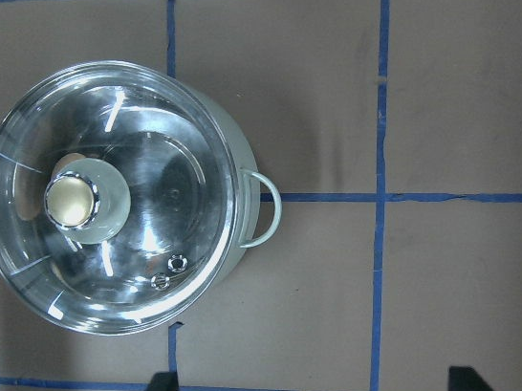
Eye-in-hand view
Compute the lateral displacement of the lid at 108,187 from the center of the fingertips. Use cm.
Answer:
14.7 left
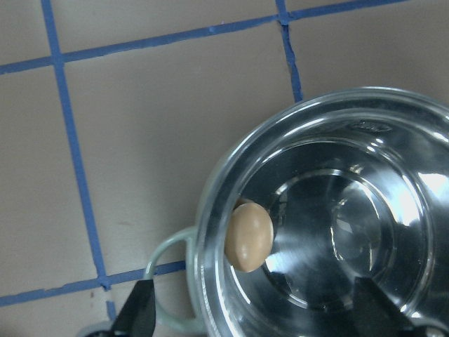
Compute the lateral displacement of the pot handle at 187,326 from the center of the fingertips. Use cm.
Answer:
4.0 left
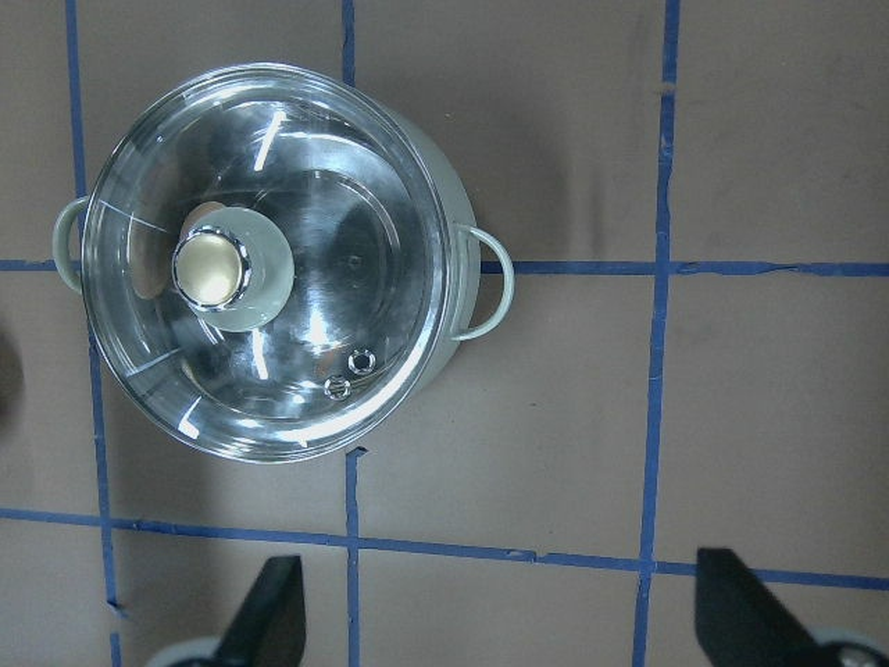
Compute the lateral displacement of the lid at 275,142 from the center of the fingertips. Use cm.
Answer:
13.7 left
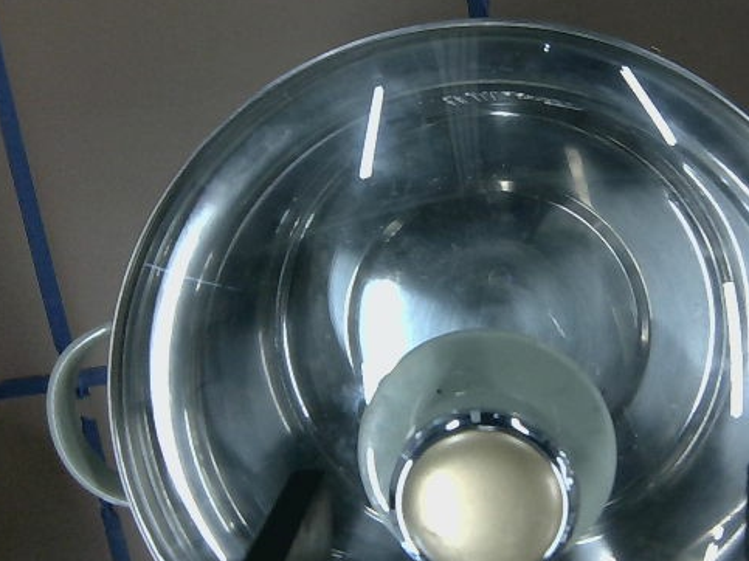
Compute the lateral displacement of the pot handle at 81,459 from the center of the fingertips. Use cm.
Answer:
15.4 left
